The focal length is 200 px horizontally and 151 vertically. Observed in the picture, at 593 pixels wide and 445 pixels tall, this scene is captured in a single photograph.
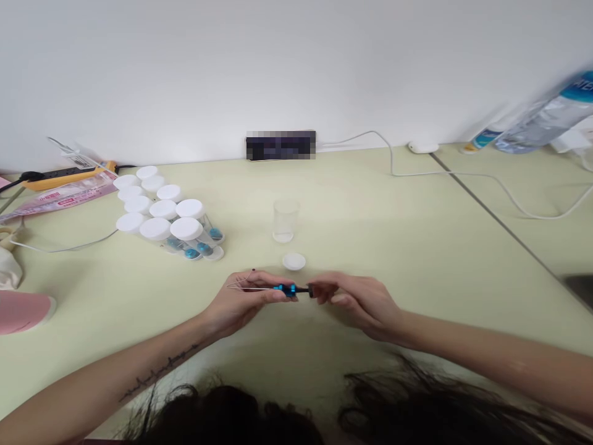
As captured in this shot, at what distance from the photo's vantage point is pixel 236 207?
0.38 metres

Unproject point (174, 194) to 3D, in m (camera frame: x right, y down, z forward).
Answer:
(-0.161, -0.051, 0.229)

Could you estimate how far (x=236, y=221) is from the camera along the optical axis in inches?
14.12

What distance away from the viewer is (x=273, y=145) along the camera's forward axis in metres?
0.43

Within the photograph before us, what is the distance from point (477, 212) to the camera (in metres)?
0.42

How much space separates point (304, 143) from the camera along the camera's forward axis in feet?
1.48

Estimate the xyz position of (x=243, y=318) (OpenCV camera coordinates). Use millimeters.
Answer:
(-67, 159, 238)

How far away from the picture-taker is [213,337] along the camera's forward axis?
223mm

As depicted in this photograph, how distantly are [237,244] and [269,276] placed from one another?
0.12 m

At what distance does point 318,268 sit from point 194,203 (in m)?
0.23

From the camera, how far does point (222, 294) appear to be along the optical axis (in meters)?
0.24

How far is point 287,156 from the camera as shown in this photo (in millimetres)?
442

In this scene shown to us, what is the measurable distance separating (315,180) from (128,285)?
1.430 feet

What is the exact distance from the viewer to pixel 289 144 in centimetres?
44.1

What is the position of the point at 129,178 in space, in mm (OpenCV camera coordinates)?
(-240, -85, 235)

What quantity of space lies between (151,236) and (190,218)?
50 millimetres
